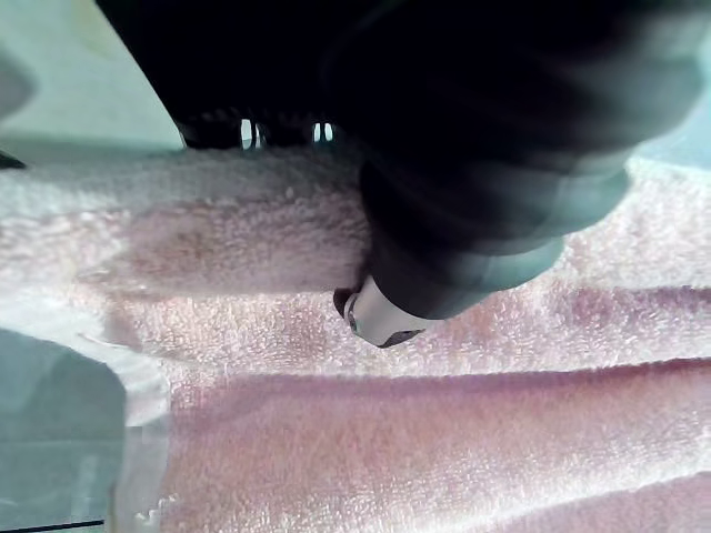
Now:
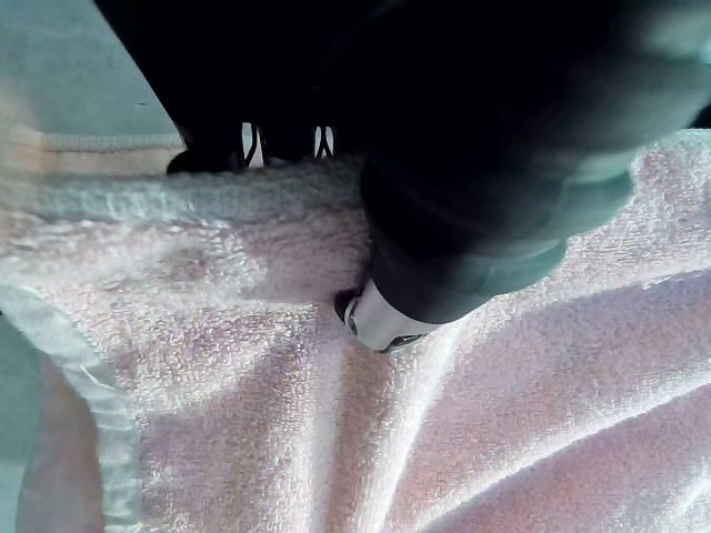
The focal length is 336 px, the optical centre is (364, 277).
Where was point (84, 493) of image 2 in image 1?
out of view
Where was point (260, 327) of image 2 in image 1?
moved
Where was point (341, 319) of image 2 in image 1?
moved
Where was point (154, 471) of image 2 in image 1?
out of view
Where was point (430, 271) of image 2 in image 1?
on the gripper
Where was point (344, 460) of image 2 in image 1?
out of view
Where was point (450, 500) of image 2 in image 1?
out of view
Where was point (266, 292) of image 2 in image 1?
moved
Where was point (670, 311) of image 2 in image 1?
out of view
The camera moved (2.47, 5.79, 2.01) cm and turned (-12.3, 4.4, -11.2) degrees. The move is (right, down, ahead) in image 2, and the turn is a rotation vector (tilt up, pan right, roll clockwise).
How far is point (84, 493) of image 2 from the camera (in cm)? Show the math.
In image 1: out of view, so can't triangulate
Estimated depth ≈ 13.0 cm
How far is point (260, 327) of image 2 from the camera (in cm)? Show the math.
In image 1: it moved, so can't triangulate
Estimated depth ≈ 11.4 cm
